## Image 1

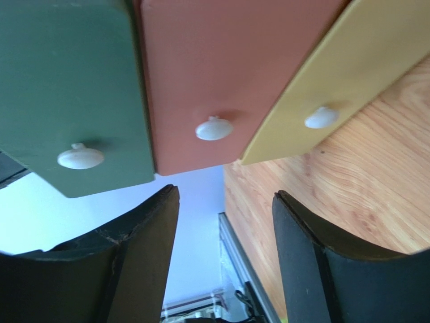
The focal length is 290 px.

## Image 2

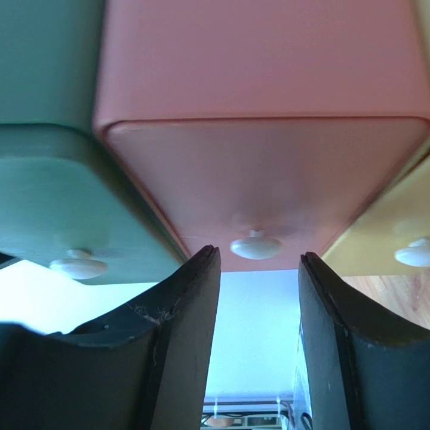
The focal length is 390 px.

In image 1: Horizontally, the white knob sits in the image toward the left.
